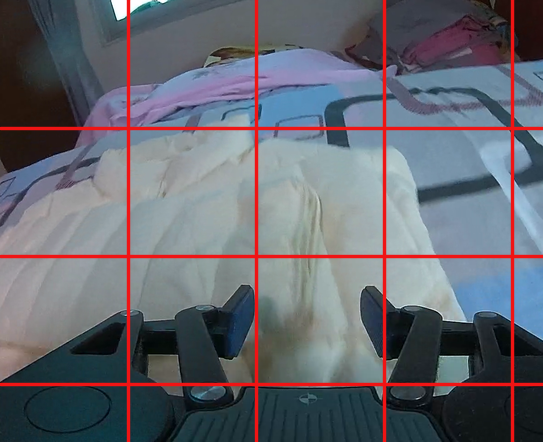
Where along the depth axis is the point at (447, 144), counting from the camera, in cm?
32.7
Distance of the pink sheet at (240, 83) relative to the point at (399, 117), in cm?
36.5
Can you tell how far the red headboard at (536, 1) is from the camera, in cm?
79.4
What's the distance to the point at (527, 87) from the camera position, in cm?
39.8
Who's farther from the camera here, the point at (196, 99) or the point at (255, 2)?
point at (255, 2)
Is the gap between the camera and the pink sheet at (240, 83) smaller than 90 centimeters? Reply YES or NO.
YES
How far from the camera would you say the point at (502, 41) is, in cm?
95.4
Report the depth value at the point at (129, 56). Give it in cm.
155.2
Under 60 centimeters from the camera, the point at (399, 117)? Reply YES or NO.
YES
